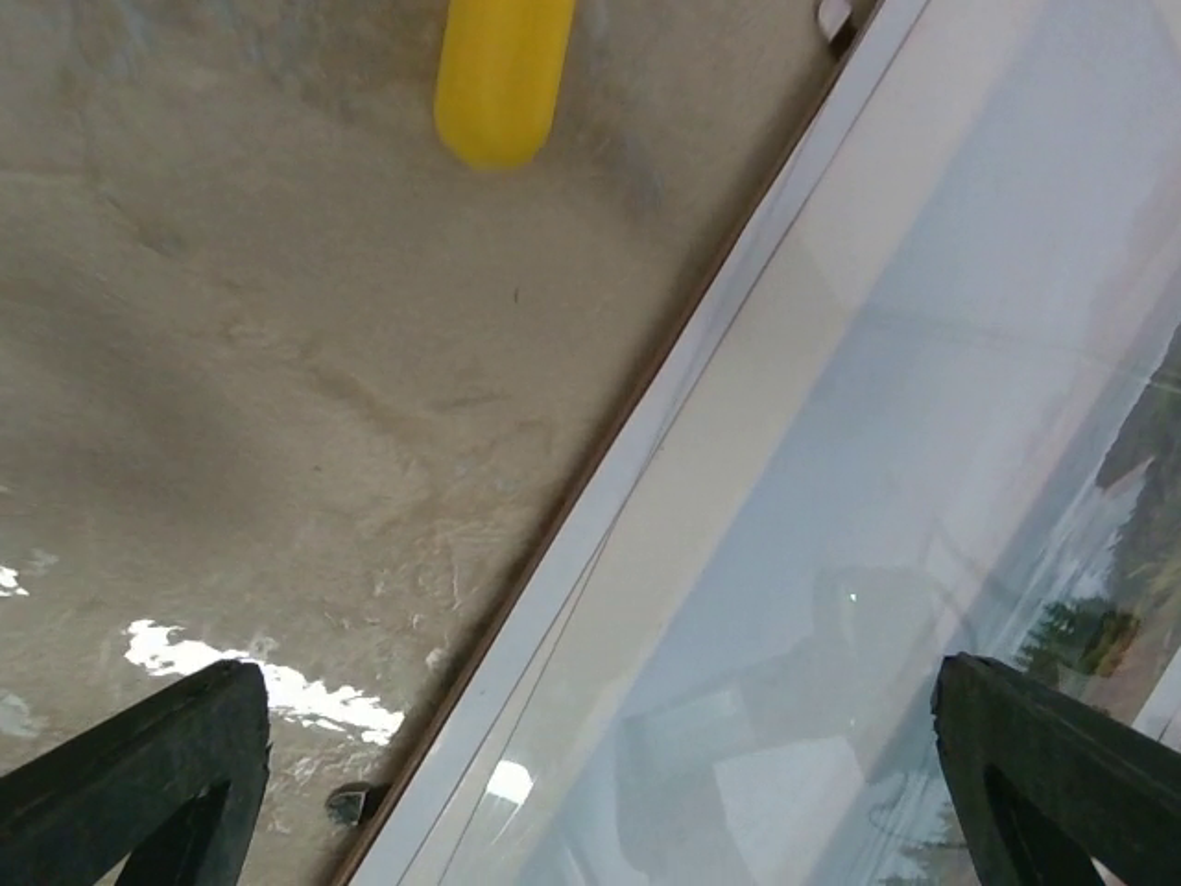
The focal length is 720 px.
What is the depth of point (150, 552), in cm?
11.4
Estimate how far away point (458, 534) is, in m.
0.137
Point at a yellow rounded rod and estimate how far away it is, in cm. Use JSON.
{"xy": [502, 59], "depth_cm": 10.1}
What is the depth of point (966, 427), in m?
0.191
